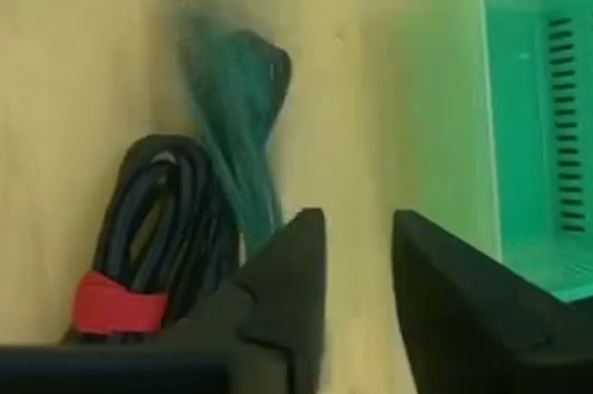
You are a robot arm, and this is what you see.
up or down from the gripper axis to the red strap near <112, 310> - Down.
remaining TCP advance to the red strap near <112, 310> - 6.6 centimetres.
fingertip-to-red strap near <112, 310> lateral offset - 7.7 centimetres to the left.
